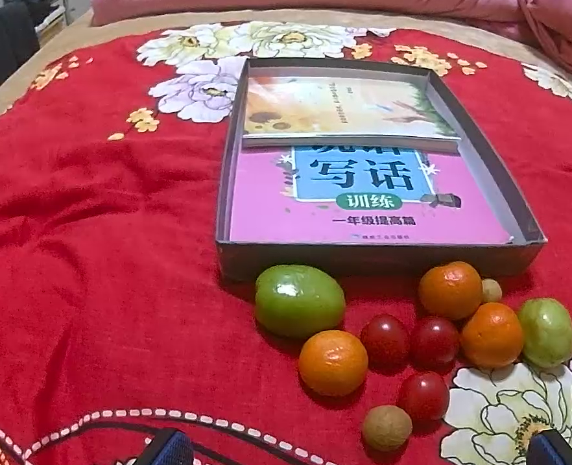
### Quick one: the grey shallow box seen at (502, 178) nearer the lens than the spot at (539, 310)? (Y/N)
N

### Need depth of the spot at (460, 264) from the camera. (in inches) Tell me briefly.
It's about 9.1 inches away.

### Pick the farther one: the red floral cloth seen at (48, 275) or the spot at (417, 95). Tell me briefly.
It would be the spot at (417, 95).

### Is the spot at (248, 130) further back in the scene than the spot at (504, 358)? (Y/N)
Y

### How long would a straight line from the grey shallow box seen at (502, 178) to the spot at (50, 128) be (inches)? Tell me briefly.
I get 18.2 inches.

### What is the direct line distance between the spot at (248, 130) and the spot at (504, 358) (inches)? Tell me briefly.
It's about 10.9 inches.

